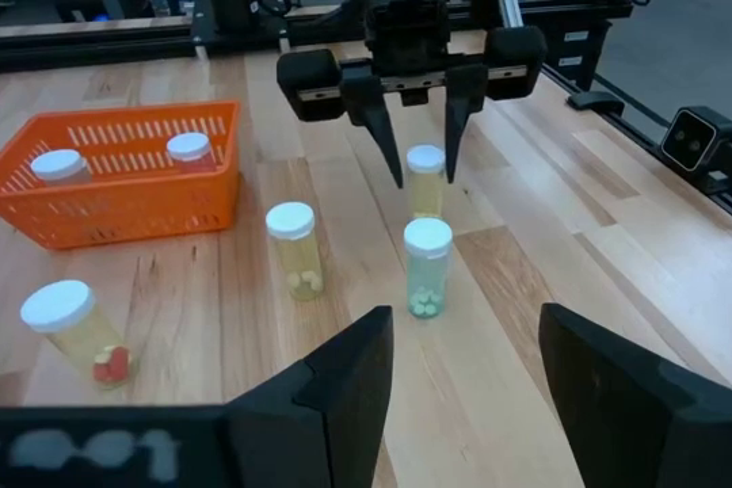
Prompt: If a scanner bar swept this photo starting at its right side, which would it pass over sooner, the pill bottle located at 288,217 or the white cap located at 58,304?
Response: The pill bottle

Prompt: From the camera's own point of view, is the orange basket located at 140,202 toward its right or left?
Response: Left

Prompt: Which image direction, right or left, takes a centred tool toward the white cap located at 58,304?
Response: Left

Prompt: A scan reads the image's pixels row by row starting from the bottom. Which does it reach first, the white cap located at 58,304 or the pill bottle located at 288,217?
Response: The white cap

